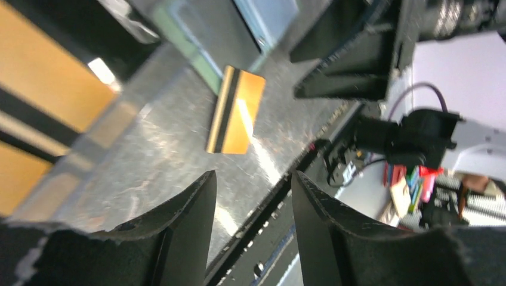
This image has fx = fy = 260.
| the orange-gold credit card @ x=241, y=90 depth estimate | 10.2 inches |
